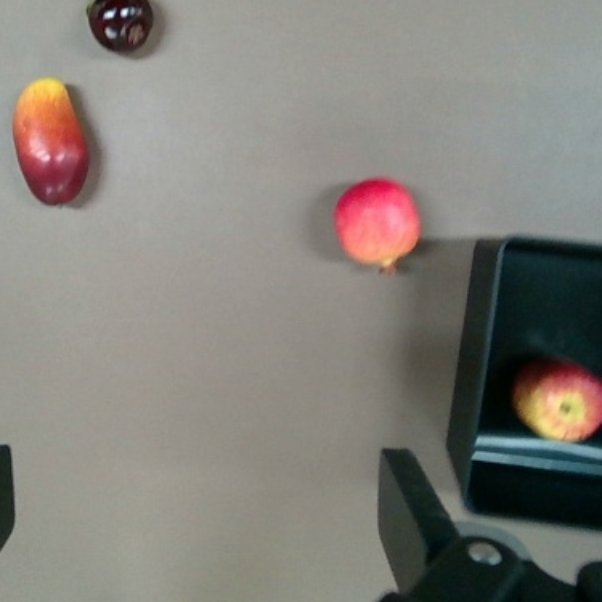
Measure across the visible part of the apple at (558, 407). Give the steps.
True size: about 7.1 cm
Opposite edges: (553, 439), (567, 360)
Size in pixels = sqrt((567 - 553)^2 + (439 - 360)^2) = 80 px
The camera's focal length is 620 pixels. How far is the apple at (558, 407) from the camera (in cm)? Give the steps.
Depth = focal length * true size / size in pixels = 620 * 7.1 / 80 = 55.0 cm
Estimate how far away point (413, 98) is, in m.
0.594
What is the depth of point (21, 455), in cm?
67.1
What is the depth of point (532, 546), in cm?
63.0
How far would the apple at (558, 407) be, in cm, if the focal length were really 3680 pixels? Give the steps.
Depth = focal length * true size / size in pixels = 3680 * 7.1 / 80 = 326.6 cm
